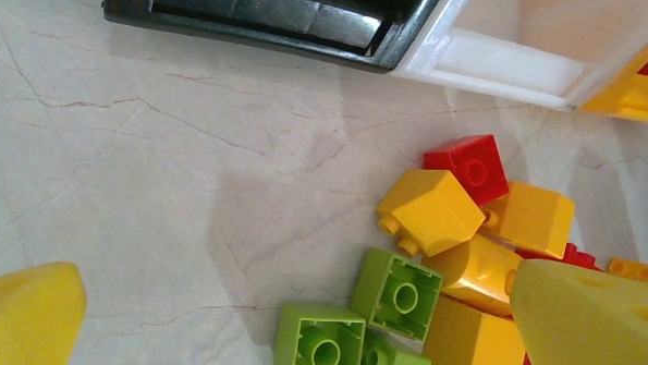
Between saying the yellow brick at column 426, row 208 is on the photo's right and saying it is on the photo's left, which is the mistake, the first or the second? Format: JSON
=> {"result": "the second"}
Is the gripper's left side, from the camera's view, the side facing the yellow brick at column 426, row 208? Format: JSON
=> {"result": "no"}
